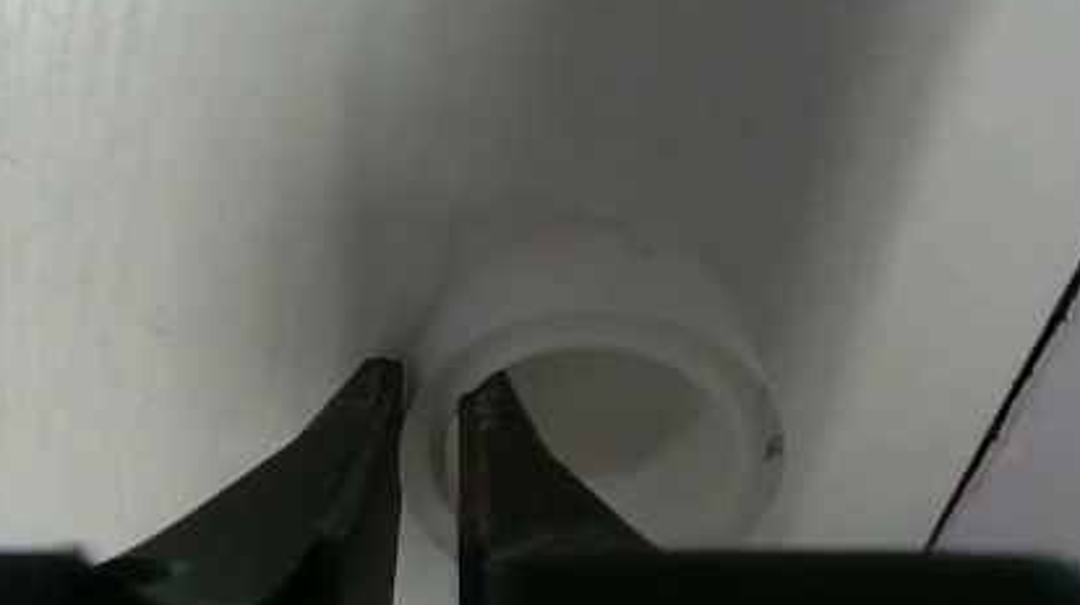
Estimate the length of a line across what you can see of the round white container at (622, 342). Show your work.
Physical size ≈ 4.9 cm
Opposite edges: (419, 390), (766, 383)
Apparent size = √((766 - 419)² + (390 - 383)²) = 347 px
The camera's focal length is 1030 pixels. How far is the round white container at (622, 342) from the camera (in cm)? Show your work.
Distance = focal length · physical size / apparent size = 1030 · 4.9 / 347 = 14.5 cm
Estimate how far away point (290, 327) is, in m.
0.145
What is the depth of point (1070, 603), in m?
0.032
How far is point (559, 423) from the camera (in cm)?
15.0
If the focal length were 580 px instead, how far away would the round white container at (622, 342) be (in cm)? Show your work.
Distance = focal length · physical size / apparent size = 580 · 4.9 / 347 = 8.2 cm
